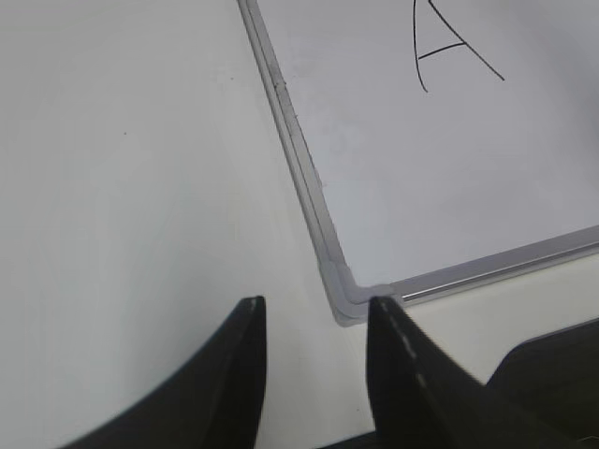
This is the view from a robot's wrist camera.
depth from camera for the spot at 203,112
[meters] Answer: 0.440 m
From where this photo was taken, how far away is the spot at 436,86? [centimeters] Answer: 42.5 cm
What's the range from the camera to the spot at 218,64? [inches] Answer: 18.5 in
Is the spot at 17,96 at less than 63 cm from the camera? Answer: yep
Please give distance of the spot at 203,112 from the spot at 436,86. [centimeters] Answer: 21.9 cm
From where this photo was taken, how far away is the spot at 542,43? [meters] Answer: 0.439 m
